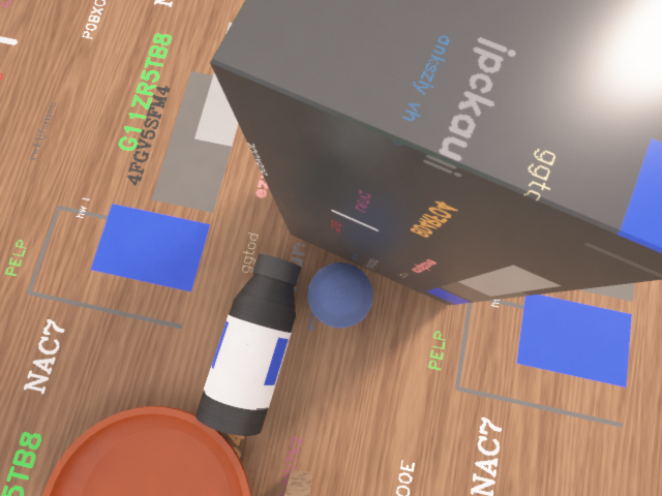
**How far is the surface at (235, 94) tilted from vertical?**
0°

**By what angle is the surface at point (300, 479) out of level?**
90°

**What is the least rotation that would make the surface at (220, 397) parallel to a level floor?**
16°

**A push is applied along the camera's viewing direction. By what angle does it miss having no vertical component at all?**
80°

